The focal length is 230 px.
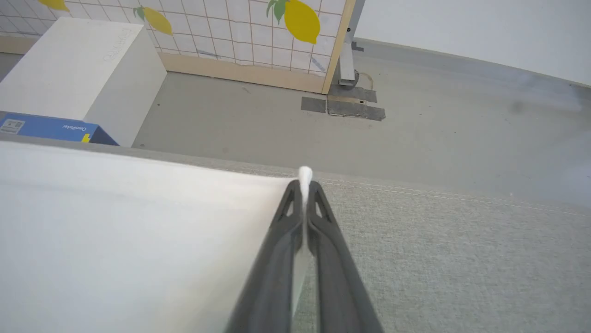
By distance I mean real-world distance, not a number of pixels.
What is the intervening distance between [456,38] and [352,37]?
0.313 m

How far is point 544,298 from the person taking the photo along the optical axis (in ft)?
0.462

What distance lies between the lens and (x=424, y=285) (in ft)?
0.448

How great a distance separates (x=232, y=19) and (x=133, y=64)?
0.254 m

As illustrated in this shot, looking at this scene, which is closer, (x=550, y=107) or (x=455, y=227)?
(x=455, y=227)

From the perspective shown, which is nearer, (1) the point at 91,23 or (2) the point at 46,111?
(2) the point at 46,111

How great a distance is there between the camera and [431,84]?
0.747 meters

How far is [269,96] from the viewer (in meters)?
0.658

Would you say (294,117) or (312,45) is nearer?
(312,45)

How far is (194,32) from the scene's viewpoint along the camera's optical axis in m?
0.537

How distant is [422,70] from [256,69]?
569 millimetres

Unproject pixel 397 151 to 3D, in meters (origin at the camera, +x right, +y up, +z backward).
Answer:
(0.280, 0.038, -0.619)

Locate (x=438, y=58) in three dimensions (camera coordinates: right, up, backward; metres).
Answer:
(0.469, 0.354, -0.732)

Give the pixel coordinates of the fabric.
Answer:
[138,222]

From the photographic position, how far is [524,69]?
0.728 m

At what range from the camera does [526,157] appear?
0.648m

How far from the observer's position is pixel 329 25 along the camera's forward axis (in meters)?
0.491

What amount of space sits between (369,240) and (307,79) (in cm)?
56.4
